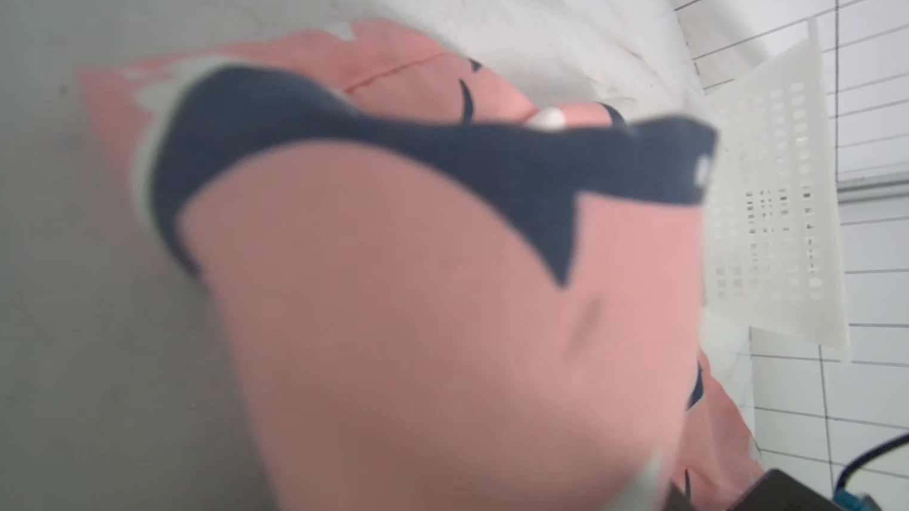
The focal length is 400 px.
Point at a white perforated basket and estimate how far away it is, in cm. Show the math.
Location: (775, 284)
Opposite edges: (757, 68), (778, 332)
Size in the image = √((778 − 757)² + (332 − 68)²) = 265 px
Actual size ≈ 21.9 cm
Depth = focal length × actual size / size in the image = 400 × 21.9 / 265 = 33.1 cm
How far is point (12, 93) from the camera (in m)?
0.06
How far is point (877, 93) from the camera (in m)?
0.50
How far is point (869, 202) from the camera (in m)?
0.61
